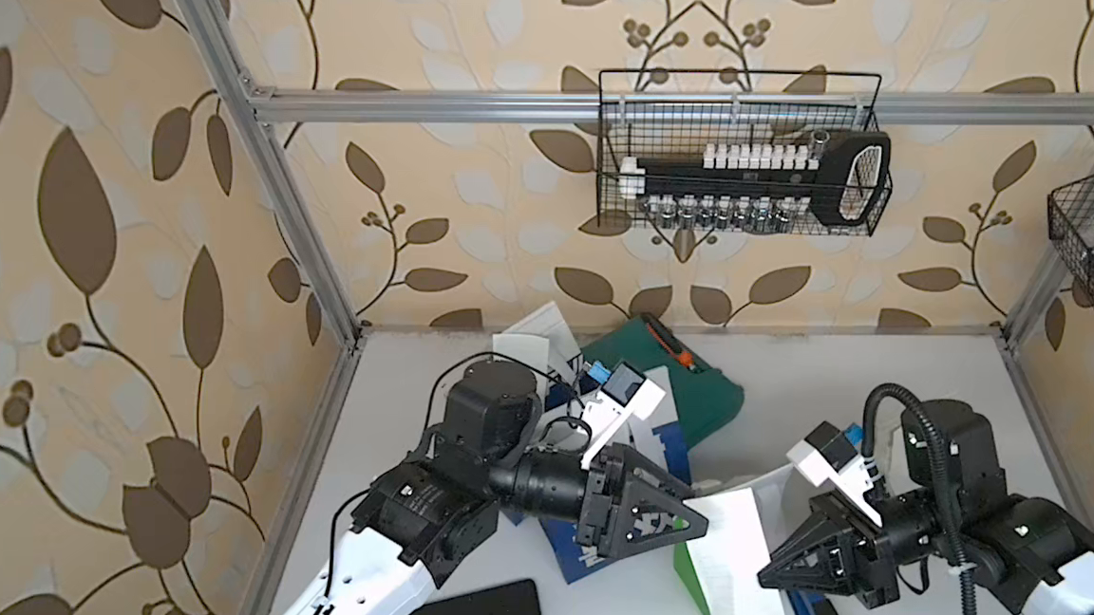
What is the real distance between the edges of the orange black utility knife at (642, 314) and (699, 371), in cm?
13.0
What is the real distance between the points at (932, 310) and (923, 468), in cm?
75.3
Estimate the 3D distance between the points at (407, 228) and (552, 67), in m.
0.36
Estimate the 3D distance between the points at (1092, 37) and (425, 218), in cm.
94.3
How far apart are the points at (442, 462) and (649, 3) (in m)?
0.63
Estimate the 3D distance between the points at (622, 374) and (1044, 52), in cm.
75.6
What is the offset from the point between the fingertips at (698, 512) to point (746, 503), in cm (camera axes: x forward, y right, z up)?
-0.1, 4.1, 0.7
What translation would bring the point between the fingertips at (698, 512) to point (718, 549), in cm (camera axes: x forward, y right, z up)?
1.6, 1.9, -3.5
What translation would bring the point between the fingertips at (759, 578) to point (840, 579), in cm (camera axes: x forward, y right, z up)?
-1.0, 6.8, 0.2
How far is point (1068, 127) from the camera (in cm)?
97.1
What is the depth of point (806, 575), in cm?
61.2
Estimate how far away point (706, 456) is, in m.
1.08
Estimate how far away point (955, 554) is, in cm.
53.8
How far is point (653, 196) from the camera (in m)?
0.87
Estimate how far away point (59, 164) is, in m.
0.65
